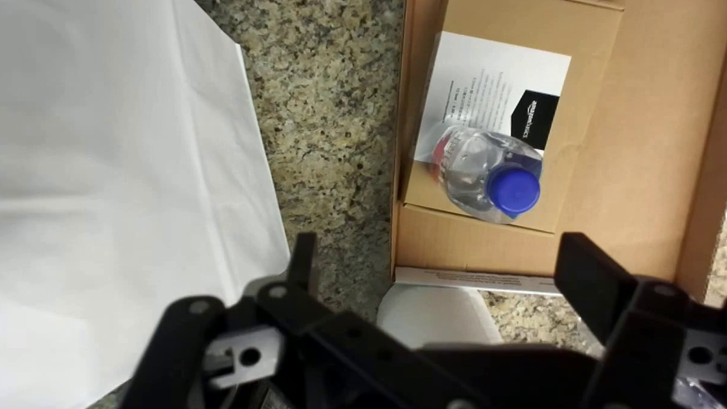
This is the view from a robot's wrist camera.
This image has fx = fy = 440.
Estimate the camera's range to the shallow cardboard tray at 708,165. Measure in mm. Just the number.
460
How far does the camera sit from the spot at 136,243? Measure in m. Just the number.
0.217
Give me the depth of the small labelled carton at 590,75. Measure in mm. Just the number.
431
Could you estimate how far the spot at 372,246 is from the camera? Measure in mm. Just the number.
508
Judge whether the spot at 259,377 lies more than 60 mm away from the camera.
Yes
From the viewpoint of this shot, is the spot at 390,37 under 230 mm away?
No
